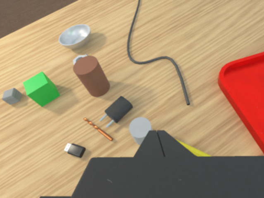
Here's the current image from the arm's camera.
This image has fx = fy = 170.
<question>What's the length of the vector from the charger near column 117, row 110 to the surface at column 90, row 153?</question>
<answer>It's about 8.4cm.</answer>
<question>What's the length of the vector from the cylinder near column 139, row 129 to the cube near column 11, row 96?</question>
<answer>It's about 30.2cm.</answer>
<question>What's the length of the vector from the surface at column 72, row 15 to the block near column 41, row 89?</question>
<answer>It's about 35.8cm.</answer>
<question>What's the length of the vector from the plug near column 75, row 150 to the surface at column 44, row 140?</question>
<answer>It's about 7.7cm.</answer>
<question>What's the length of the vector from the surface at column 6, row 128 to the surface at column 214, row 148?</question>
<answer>It's about 39.3cm.</answer>
